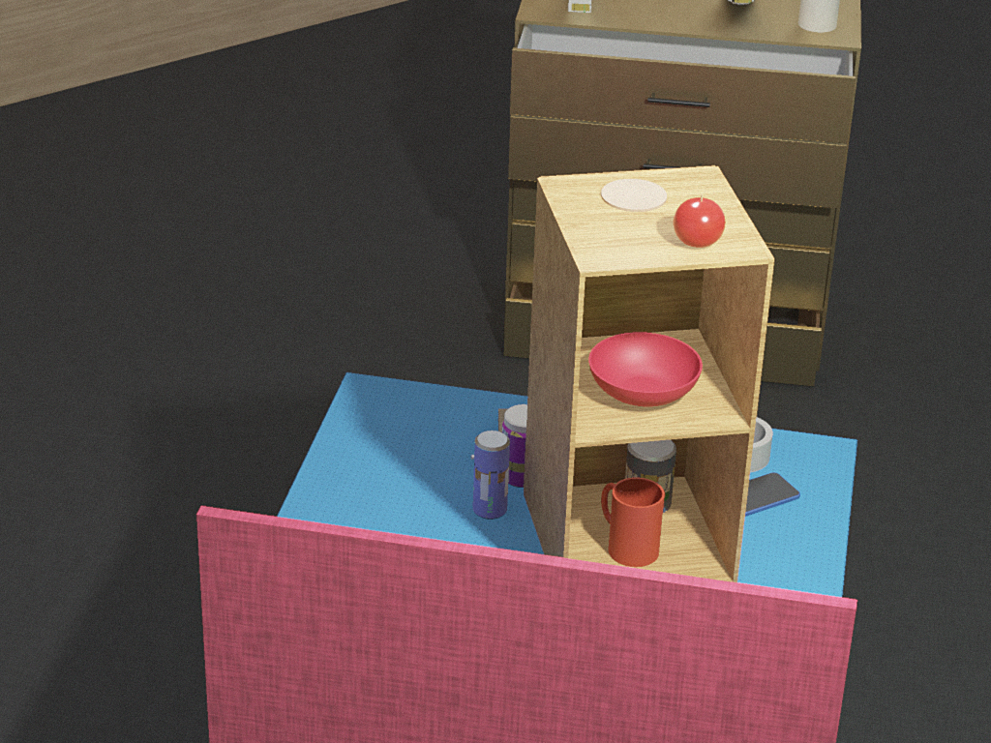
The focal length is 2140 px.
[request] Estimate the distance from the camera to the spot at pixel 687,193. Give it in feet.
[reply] 9.9 ft.
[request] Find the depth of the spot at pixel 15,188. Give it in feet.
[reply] 19.3 ft.
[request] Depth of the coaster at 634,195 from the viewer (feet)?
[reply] 9.9 ft.
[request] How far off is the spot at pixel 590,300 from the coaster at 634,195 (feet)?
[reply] 0.8 ft.
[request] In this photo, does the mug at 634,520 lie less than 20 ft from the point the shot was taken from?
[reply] Yes.
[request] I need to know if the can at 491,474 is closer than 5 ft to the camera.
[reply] No.
